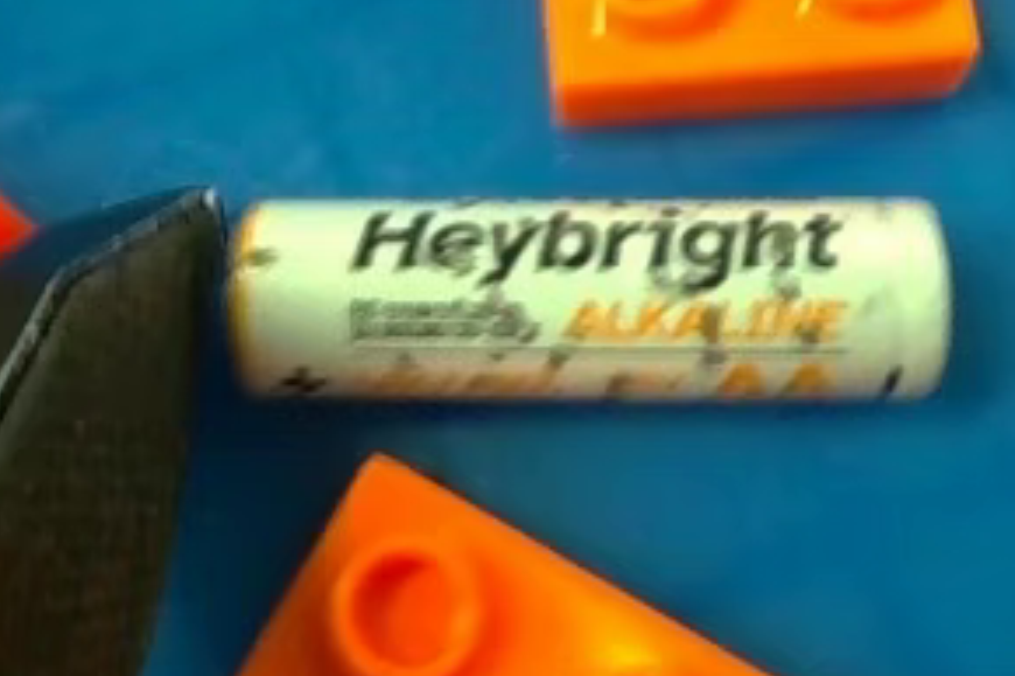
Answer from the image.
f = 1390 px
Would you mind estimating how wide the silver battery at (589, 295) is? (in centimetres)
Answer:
1.4 centimetres.
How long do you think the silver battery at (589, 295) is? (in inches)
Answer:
2.0 inches.
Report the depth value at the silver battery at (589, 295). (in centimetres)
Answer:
9.4 centimetres.
